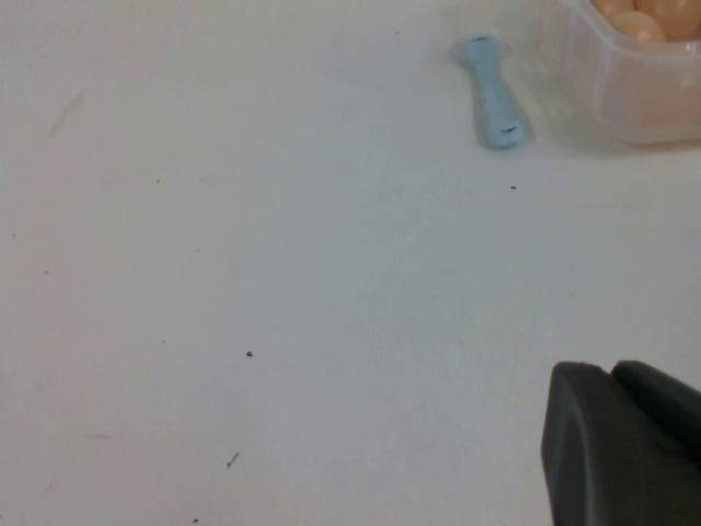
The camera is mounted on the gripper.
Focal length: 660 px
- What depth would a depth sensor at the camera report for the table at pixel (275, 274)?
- About 33.8 cm
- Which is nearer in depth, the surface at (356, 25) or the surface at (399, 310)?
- The surface at (399, 310)
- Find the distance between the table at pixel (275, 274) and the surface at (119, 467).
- About 12.1 cm
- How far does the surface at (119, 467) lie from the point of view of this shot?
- About 25.7 cm
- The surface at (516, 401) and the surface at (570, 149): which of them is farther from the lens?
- The surface at (570, 149)
